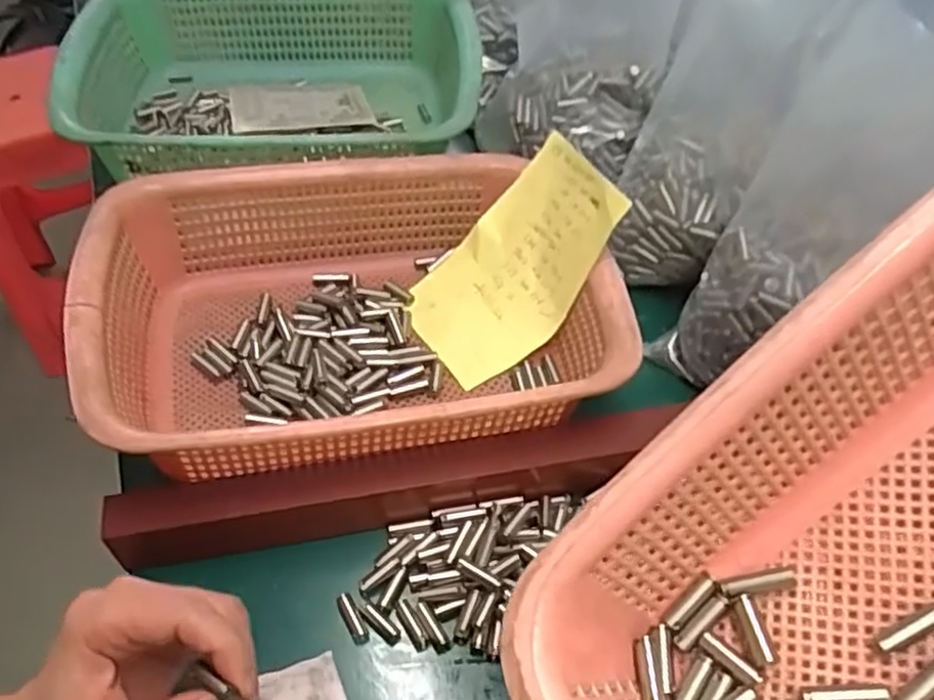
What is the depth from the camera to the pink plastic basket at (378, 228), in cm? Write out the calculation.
Edge pixels: (63, 346), (628, 292)
Real span across the view ≈ 33.4 cm
Apparent span = √((628 − 63)² + (346 − 292)²) = 568 px
Focal length ≈ 720 px
Depth = focal length × real span ÷ apparent span = 720 × 33.4 ÷ 568 = 42.3 cm
